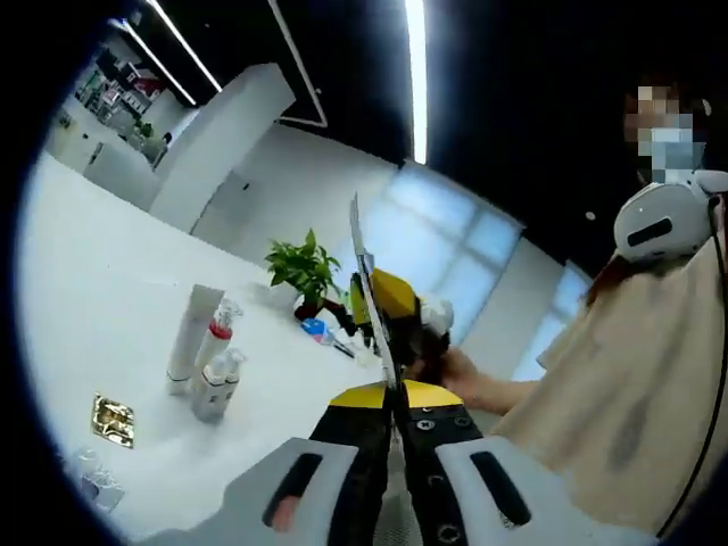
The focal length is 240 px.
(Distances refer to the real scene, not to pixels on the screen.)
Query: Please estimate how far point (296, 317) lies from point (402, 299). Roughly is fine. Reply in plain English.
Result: The real-world distance between point (296, 317) and point (402, 299) is approximately 1.0 m.
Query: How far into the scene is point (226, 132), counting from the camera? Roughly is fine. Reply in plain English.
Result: Point (226, 132) is at a depth of 1.8 m.
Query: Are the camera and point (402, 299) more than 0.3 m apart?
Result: no
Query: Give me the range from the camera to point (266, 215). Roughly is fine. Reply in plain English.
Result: From the viewpoint of this photo, point (266, 215) is 2.6 m away.
